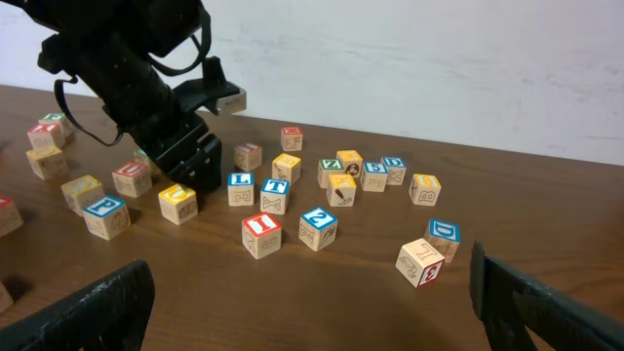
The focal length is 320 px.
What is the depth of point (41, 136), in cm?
43.7
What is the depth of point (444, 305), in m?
0.291
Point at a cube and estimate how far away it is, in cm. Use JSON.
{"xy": [421, 259], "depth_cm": 29.8}
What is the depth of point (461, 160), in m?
0.550
